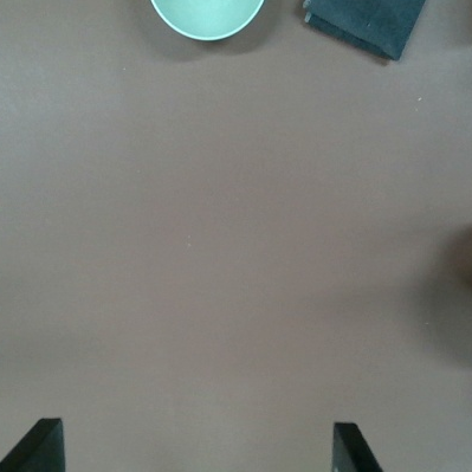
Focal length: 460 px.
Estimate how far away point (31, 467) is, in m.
0.126
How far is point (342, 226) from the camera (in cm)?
55.5
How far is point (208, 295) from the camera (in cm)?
58.0
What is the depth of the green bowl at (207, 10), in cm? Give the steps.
Real span ≈ 10.3 cm
Edges: (156, 10), (258, 10)
Span in pixels = 258 − 156 = 102 px
Distance from the camera = focal length × real span ÷ span in pixels = 460 × 10.3 ÷ 102 = 46.5 cm
